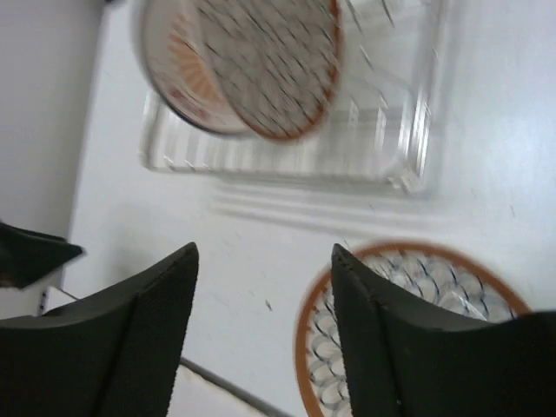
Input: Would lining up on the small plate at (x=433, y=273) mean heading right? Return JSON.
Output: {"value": true}
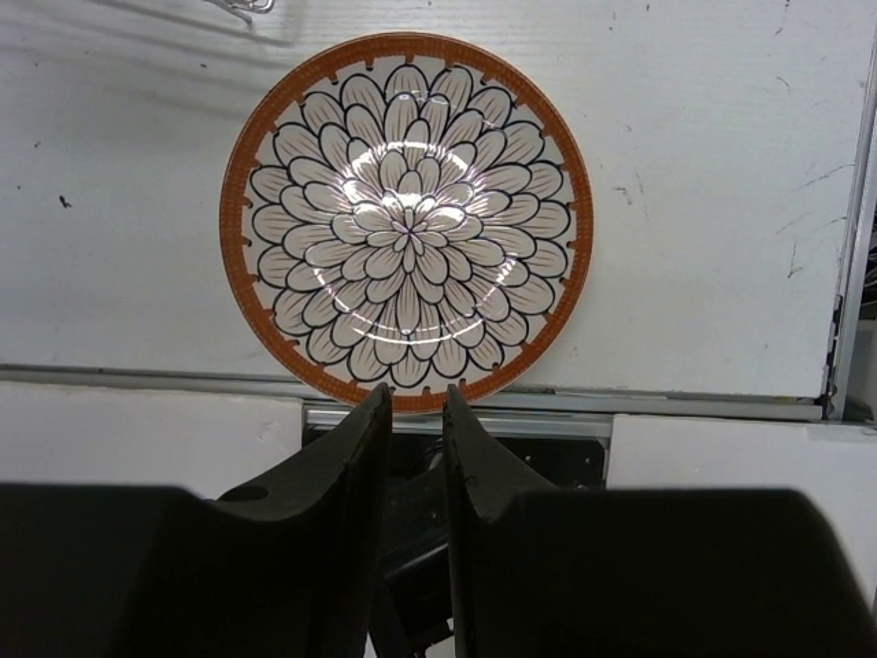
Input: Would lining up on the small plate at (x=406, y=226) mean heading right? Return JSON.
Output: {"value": false}
